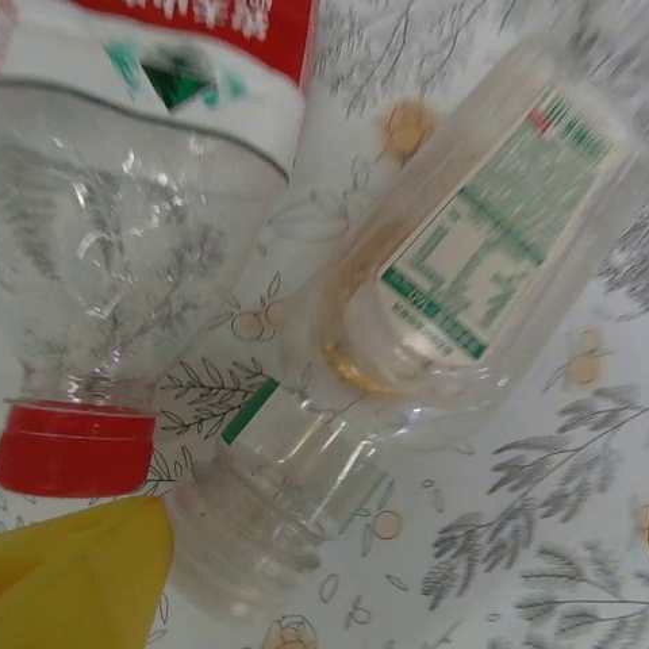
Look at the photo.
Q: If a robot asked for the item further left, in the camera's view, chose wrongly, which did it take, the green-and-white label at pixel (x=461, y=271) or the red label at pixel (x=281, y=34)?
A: the green-and-white label
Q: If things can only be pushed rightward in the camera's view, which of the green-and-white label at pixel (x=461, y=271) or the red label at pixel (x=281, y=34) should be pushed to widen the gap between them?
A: the green-and-white label
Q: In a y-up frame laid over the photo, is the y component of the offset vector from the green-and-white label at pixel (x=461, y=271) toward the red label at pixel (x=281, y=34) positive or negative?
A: positive
